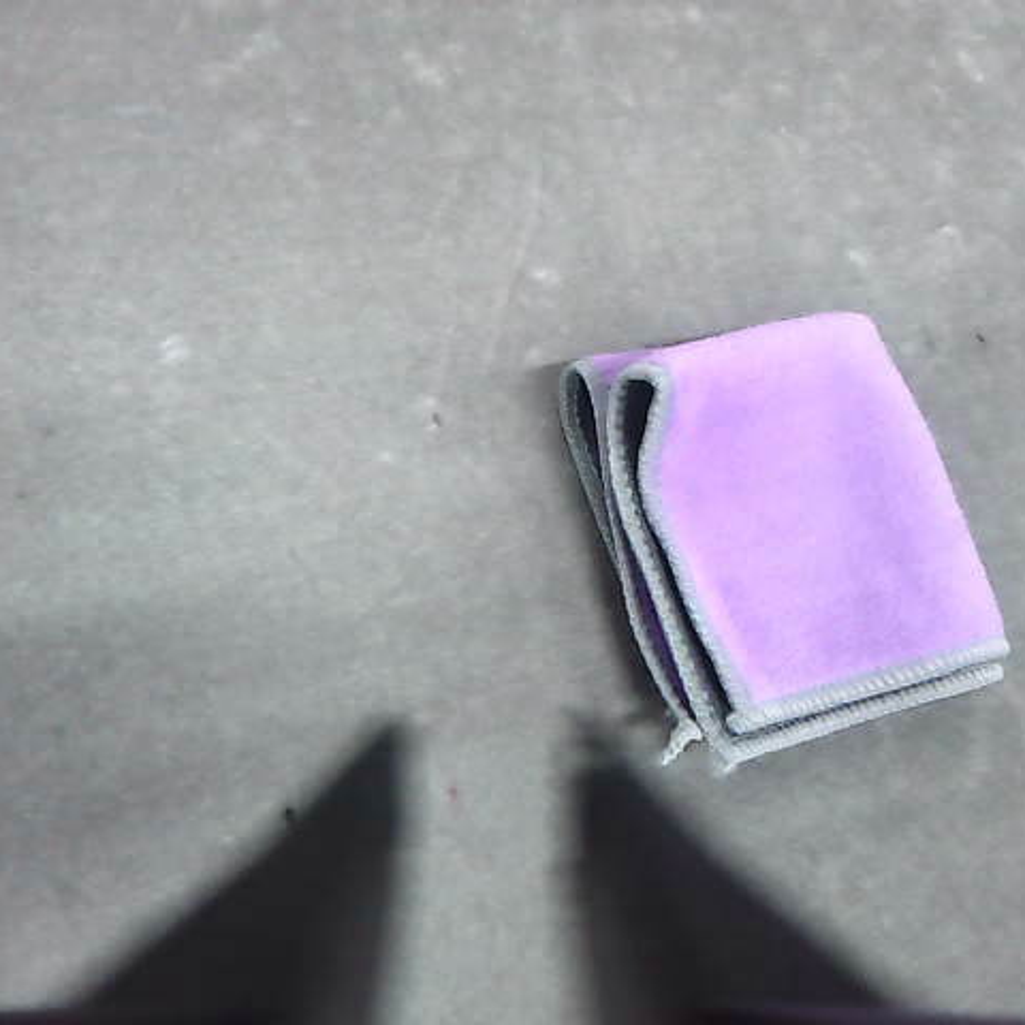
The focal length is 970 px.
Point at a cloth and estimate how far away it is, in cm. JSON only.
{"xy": [799, 524], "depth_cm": 29.4}
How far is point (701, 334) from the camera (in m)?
0.34
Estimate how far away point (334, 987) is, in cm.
7.1
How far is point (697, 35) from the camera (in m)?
0.40
